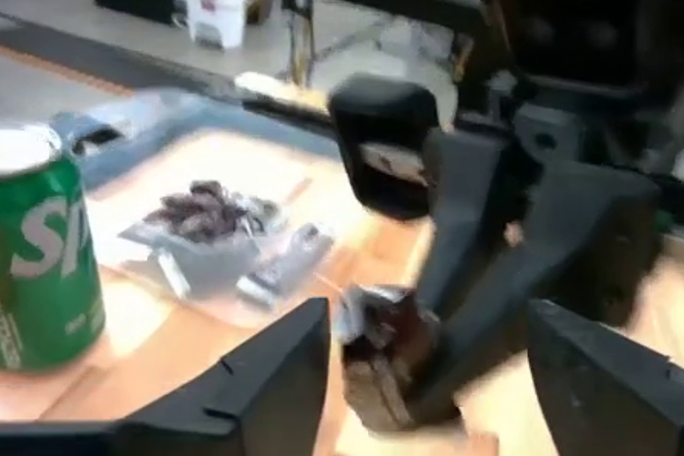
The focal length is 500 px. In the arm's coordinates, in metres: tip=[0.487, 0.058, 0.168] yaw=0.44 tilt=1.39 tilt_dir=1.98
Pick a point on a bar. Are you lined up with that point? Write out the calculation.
Bar: at (384, 326)
Going straight down, the gripper lands at: (421, 350)
Offset right in the picture ≈ -0.010 m
Offset up in the picture ≈ -0.002 m
Picture right, in the arm's axes = (cos(yaw), sin(yaw)) = (cos(0.44), sin(0.44)) = (0.905, 0.426)
Picture up, in the arm's axes = (-sin(yaw), cos(yaw)) = (-0.426, 0.905)
Move = offset right × picture right + offset up × picture up = -0.010 × (0.905, 0.426) + (-0.002) × (-0.426, 0.905) = (-0.008, -0.006) m
Goal = tip + move = (0.487, 0.058) + (-0.008, -0.006) = (0.479, 0.052) m
Distance to move = √((-0.008)² + (-0.006)²) = 0.010 m
Lined up (within 0.02 m)? 0.010 < 0.02, so yes
